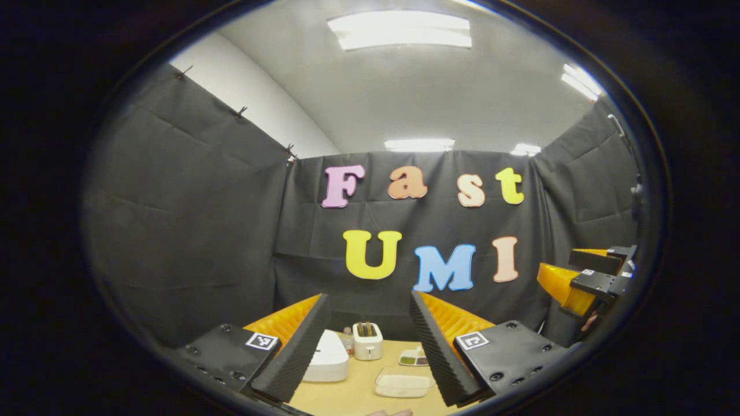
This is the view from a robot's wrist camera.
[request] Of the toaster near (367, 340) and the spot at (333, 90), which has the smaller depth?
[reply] the toaster near (367, 340)
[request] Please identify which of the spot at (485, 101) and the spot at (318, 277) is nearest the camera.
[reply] the spot at (318, 277)
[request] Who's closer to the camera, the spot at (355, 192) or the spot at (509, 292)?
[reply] Looks like the spot at (509, 292).
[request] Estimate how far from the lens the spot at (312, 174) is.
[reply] About 1.46 metres.
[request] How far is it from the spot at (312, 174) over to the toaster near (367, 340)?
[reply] That's roughly 1.40 metres.
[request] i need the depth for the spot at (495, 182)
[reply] 1.04 metres from the camera.
